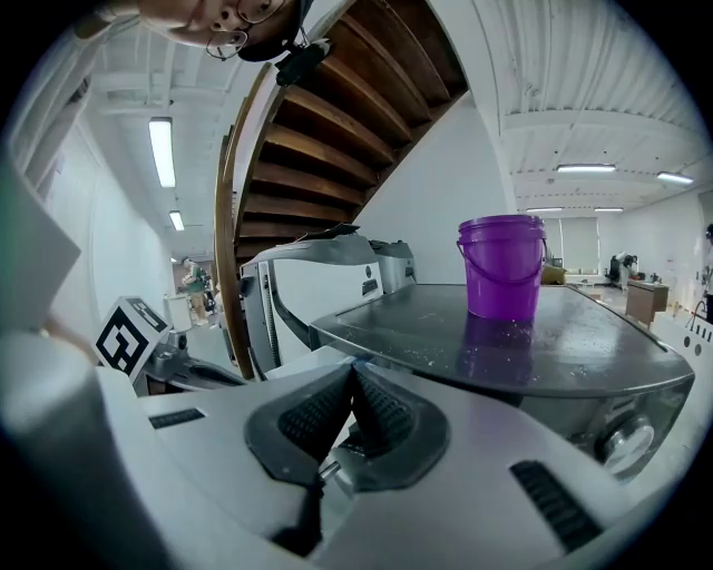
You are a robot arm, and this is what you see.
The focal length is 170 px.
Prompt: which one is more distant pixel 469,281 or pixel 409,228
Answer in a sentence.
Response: It would be pixel 409,228.

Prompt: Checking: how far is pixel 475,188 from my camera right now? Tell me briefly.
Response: 1103 mm from the camera.

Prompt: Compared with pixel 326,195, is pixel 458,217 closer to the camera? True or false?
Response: True

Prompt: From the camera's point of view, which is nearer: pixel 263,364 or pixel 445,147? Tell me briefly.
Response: Pixel 263,364.

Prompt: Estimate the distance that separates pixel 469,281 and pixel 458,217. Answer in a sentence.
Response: My estimate is 1265 mm.

